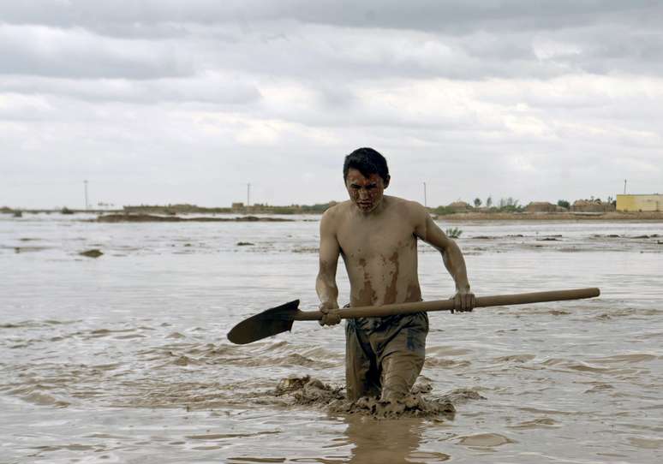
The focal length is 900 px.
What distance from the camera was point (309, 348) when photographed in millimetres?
8078

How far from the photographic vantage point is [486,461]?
14.0ft

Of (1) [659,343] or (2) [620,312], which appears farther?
(2) [620,312]

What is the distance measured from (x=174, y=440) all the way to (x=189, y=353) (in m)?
3.14

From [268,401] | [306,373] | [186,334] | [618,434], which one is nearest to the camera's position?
[618,434]

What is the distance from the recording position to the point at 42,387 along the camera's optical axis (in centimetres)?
646

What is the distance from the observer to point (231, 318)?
33.0 feet

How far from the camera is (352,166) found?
5121 mm

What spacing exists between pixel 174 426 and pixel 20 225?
51289 mm

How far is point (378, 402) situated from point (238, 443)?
893 millimetres

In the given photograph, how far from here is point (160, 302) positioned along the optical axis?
11641 mm

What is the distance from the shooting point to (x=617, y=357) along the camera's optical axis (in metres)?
7.06

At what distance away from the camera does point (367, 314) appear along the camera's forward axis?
5066 millimetres

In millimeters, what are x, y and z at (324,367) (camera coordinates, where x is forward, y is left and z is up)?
(7352, 60, -1115)

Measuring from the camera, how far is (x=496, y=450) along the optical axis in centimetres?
449

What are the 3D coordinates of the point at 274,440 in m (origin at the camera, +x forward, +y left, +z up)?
(4.84, 0.31, -1.13)

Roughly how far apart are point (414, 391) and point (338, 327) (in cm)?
339

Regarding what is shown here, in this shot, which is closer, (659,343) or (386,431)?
(386,431)

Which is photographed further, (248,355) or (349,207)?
(248,355)

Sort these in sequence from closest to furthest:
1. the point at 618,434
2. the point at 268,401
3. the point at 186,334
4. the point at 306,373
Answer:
1. the point at 618,434
2. the point at 268,401
3. the point at 306,373
4. the point at 186,334

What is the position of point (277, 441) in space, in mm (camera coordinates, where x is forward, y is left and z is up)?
(4820, 293, -1128)

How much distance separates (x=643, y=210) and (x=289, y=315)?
77077 millimetres

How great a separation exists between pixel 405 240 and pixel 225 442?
1.53m
